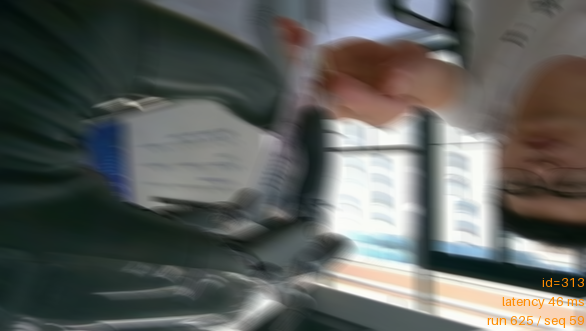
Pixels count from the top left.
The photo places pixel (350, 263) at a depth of 3.76 meters.
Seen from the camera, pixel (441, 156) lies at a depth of 3.07 meters.
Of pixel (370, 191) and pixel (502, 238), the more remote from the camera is pixel (370, 191).
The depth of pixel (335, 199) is 3.83 meters.
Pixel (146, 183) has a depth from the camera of 4.32 meters.
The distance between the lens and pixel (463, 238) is 2.95 meters.
